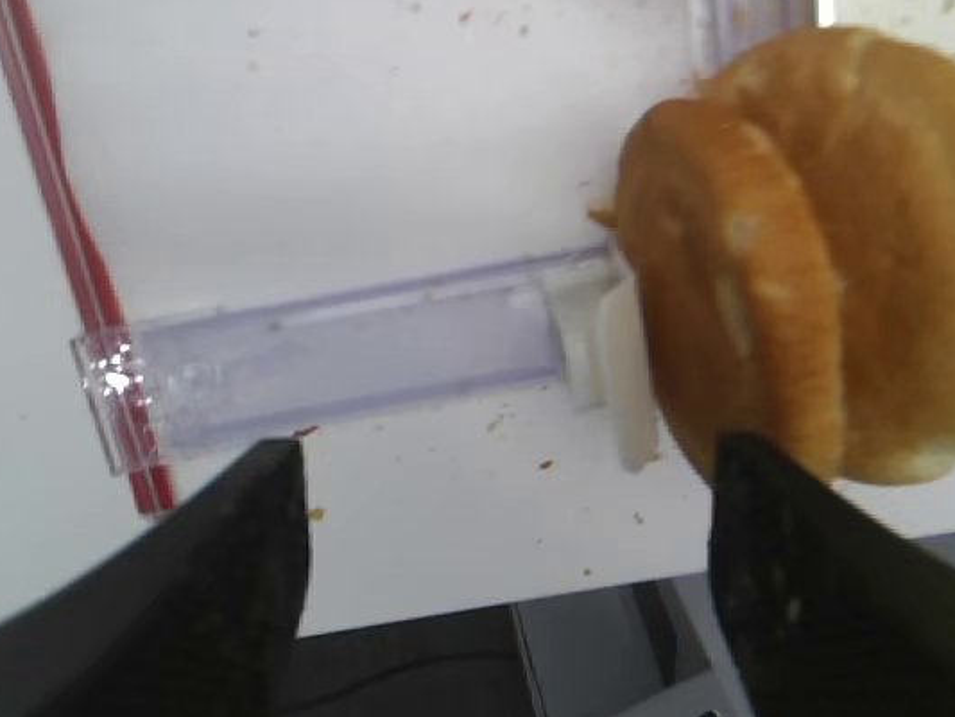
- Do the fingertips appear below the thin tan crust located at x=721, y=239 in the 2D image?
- Yes.
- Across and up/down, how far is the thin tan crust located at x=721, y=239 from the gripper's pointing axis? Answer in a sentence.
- The sideways and vertical offset from the gripper's axis to the thin tan crust located at x=721, y=239 is 3.6cm right and 2.5cm up.
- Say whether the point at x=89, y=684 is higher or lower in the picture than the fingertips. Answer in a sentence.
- In the picture, the point at x=89, y=684 appears lower than the fingertips.
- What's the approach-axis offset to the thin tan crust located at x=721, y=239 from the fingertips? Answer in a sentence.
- In the pointing direction, the distance still to close between the jaws and the thin tan crust located at x=721, y=239 is 3.9cm.
